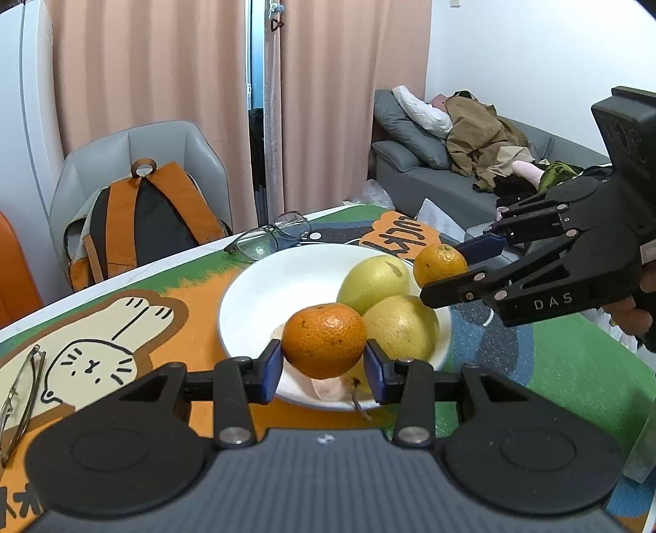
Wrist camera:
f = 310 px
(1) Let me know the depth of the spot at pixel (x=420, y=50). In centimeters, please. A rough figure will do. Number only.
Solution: 182
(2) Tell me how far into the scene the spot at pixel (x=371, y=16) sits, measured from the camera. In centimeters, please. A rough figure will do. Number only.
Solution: 138
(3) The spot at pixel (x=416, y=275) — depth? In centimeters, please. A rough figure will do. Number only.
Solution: 20
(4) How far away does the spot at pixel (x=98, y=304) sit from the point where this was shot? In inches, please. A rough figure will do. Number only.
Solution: 12
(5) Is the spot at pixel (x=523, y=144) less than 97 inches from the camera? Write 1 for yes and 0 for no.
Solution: 1
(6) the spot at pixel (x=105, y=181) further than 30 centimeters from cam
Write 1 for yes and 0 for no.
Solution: 1
